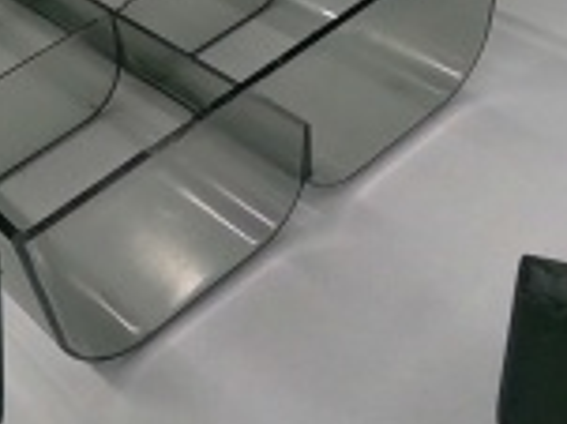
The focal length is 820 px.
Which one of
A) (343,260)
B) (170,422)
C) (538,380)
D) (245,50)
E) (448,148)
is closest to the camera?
(538,380)

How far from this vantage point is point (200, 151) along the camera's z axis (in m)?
0.135

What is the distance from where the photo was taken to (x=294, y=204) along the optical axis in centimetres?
17.8

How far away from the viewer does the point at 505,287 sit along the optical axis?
16.4 centimetres

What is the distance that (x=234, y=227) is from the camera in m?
0.174

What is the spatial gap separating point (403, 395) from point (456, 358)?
1.3 centimetres

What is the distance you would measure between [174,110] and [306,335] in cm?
6.8

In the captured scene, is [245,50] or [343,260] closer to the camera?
[343,260]

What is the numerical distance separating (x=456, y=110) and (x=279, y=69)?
71mm

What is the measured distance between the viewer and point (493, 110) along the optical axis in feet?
0.651

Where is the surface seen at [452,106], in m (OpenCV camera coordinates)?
(0.039, -0.024, 0.200)

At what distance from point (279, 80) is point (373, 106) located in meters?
0.038

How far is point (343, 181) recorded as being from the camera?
0.604 feet

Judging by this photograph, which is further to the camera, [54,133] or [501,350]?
[54,133]

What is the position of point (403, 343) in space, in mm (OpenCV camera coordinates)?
(22, 25, 156)

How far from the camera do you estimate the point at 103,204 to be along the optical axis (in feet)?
0.401

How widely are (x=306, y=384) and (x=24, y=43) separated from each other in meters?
0.130

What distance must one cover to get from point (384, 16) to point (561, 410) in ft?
0.290

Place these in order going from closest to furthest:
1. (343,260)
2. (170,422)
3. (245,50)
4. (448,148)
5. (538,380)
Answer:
(538,380) < (170,422) < (343,260) < (448,148) < (245,50)

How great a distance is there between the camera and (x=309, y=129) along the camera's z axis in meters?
0.155

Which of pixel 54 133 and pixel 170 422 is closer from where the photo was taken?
pixel 170 422

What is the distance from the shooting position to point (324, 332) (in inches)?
6.21

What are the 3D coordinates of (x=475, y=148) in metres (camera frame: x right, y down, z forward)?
(0.042, -0.014, 0.190)
